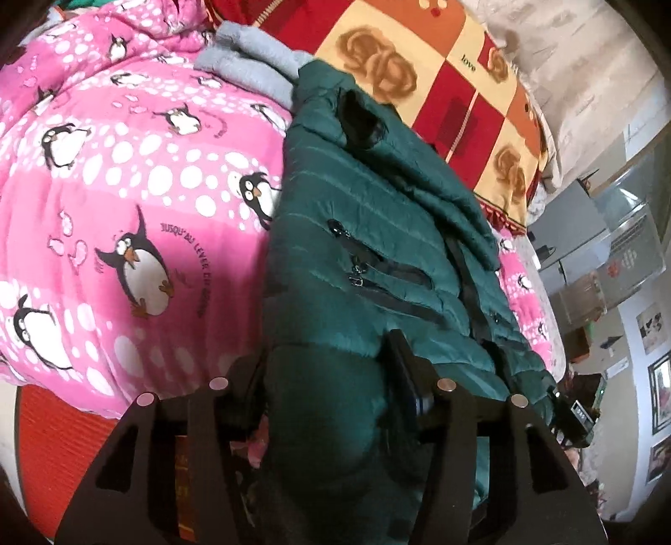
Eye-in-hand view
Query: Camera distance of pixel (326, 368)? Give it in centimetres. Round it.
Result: 9 cm
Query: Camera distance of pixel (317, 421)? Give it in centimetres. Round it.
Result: 7 cm
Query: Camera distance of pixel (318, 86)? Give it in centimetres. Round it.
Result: 27 cm
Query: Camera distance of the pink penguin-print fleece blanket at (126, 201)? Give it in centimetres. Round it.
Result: 12 cm
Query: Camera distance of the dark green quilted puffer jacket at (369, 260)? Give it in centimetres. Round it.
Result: 17 cm
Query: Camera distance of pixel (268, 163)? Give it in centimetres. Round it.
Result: 20 cm
